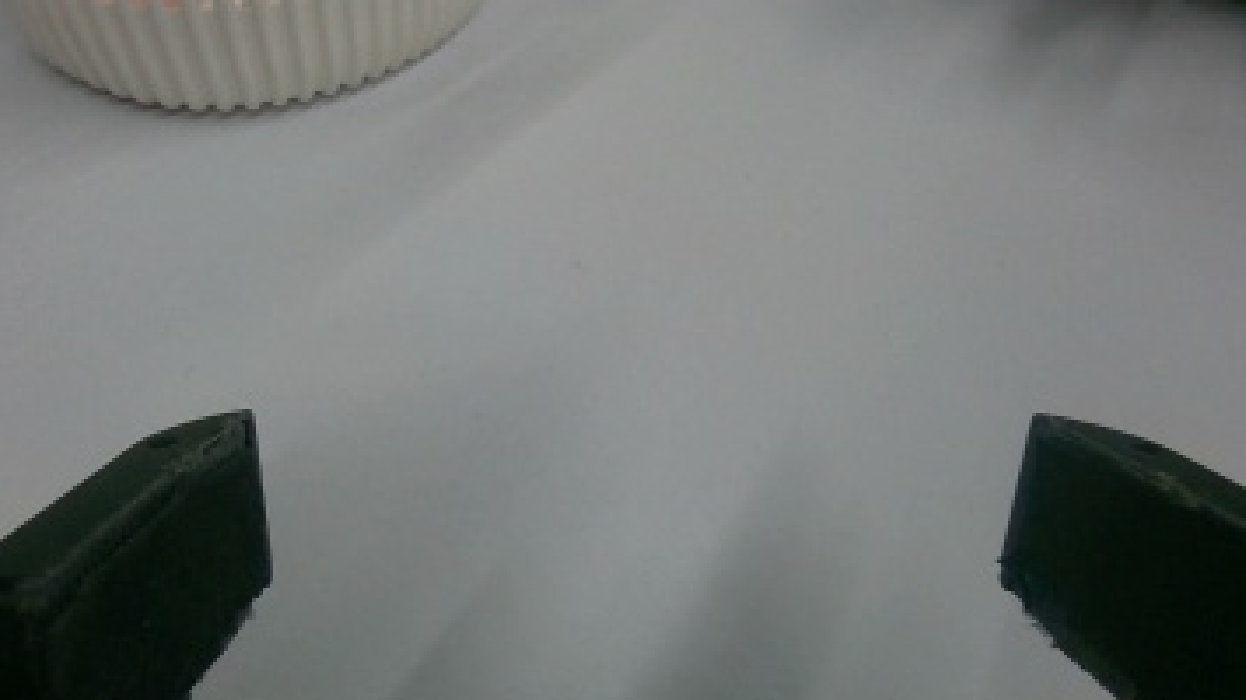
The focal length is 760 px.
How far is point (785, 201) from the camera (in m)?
0.216
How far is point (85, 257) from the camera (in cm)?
17.6
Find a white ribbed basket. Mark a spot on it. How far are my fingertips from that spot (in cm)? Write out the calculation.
Where the fingertips would meet: pixel (632, 439), depth ≈ 11.4 cm
White ribbed basket: pixel (166, 33), depth ≈ 18.5 cm
Ahead = object depth − fingertip depth = 18.5 − 11.4 = 7.1 cm
Right of the fingertips ≈ -10.8 cm
Down from the fingertips ≈ -9.5 cm
Distance = √(ahead² + right² + down²) = √(7.1² + (-10.8)² + (-9.5)²) = 16.0 cm
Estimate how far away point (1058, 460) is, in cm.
8.1
